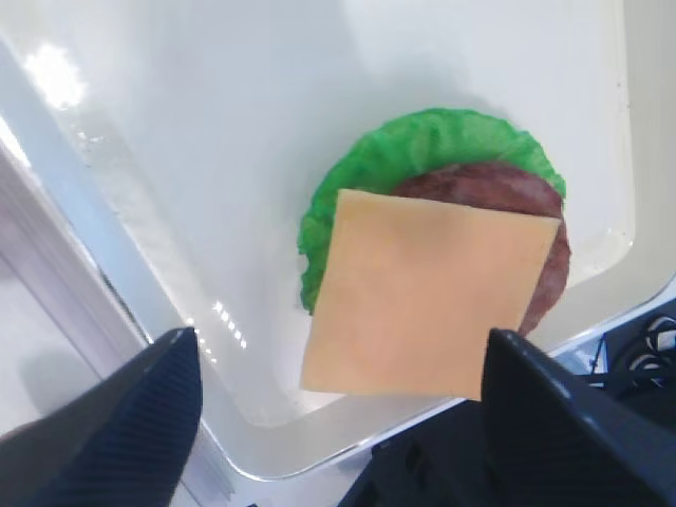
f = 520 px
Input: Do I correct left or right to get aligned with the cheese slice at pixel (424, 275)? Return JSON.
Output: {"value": "right"}
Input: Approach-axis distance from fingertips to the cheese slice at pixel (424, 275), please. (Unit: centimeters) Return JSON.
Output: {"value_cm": 6.2}
